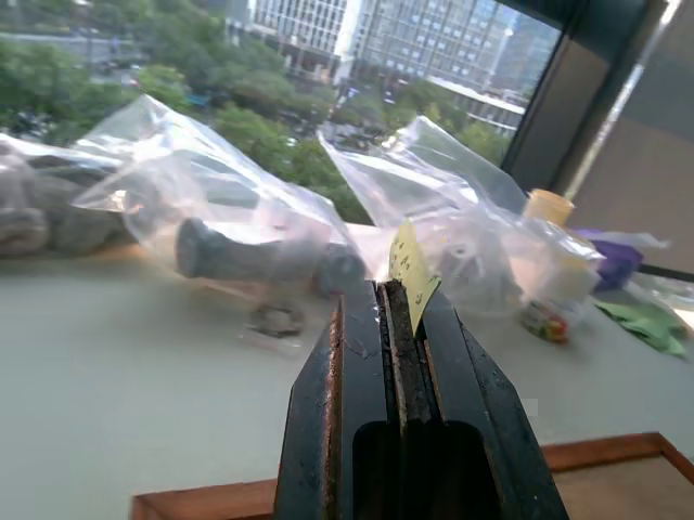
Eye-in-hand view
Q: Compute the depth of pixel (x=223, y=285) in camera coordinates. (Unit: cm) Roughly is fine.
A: 36 cm
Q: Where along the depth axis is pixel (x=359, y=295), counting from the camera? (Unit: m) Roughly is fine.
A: 0.08 m
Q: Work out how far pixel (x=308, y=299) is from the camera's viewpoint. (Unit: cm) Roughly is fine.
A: 40 cm
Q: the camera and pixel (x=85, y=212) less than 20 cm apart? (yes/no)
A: no
